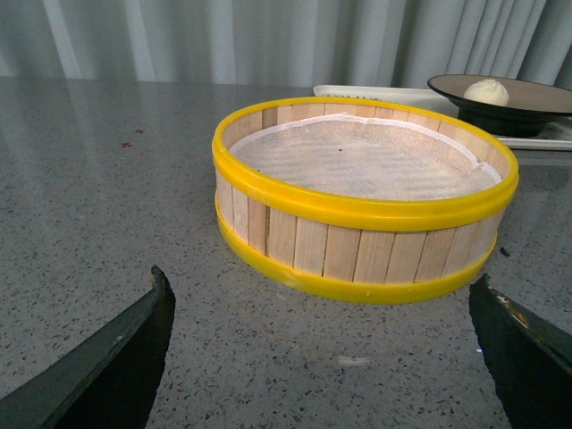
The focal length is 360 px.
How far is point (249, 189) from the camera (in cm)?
20.3
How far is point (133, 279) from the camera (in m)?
0.218
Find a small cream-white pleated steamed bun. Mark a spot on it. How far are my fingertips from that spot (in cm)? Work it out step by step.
Where the fingertips would meet: pixel (317, 294), depth ≈ 10.2 cm
Small cream-white pleated steamed bun: pixel (489, 91), depth ≈ 47.3 cm
Forward = object depth - fingertip depth = 47.3 - 10.2 = 37.1 cm
Right of the fingertips ≈ 26.4 cm
Down from the fingertips ≈ -19.3 cm
Total distance = sqrt(forward^2 + right^2 + down^2) = sqrt(37.1^2 + 26.4^2 + (-19.3)^2) = 49.5 cm
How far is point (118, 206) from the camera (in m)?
0.293
